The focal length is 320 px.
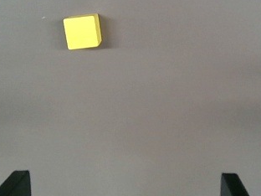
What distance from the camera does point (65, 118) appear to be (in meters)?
0.62

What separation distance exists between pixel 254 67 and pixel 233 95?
0.207ft

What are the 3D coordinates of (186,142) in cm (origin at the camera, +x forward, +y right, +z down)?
(61.5, 10.7, 8.3)

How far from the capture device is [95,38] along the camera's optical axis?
0.52 m

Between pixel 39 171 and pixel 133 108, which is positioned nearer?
pixel 133 108

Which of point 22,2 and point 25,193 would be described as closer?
point 25,193

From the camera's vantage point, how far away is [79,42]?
20.52 inches

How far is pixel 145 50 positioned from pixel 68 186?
31.2 cm

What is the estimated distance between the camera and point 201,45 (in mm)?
551

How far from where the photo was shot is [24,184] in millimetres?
150

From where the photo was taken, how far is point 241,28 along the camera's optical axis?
0.54 meters

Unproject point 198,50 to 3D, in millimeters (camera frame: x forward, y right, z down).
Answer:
(555, 119, -83)

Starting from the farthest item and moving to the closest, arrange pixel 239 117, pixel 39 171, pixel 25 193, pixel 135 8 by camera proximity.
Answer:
pixel 39 171
pixel 239 117
pixel 135 8
pixel 25 193

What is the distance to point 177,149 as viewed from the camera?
2.037 feet

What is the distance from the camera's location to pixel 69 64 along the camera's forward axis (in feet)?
1.90

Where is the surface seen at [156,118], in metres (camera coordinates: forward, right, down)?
(0.603, 0.049, 0.037)

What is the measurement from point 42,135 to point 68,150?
5.5cm

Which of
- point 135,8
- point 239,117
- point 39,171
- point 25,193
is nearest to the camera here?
point 25,193

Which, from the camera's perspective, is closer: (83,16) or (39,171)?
(83,16)

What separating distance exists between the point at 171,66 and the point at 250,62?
0.14 meters

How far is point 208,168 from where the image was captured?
24.81 inches

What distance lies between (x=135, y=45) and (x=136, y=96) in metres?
0.09

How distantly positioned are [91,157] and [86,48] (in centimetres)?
21.3
